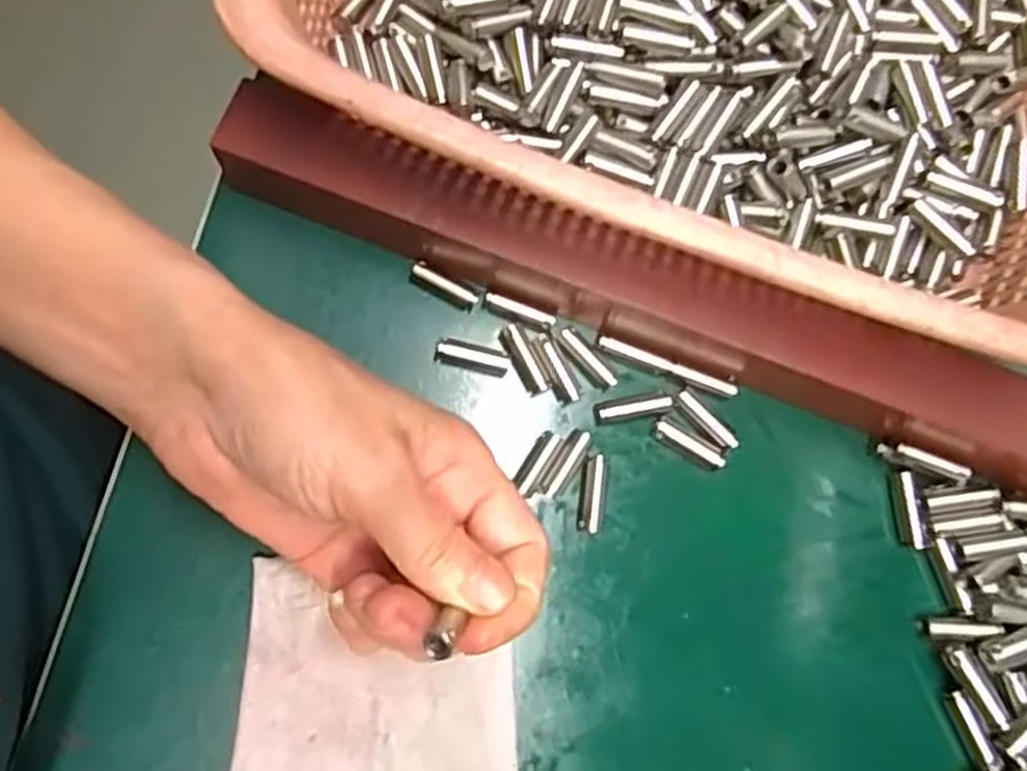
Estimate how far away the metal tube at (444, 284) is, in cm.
28.3
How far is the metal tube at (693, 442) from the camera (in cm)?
27.6
